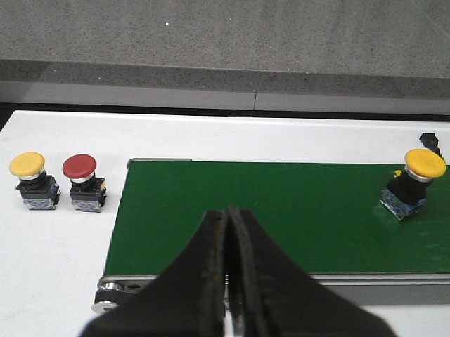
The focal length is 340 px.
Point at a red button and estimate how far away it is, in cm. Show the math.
Position in the image: (79, 166)
Opposite edges: (62, 166), (95, 166)
Size in pixels = 95 - 62 = 33 px
True size ≈ 3.7 cm
Distance = focal length × true size / size in pixels = 340 × 3.7 / 33 = 38.1 cm
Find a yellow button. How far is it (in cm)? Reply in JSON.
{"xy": [424, 161], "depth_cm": 36.1}
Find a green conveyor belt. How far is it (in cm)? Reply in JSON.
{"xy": [320, 210], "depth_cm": 38.8}
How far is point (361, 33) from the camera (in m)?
0.667
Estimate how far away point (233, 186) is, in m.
0.407
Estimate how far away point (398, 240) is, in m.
0.365
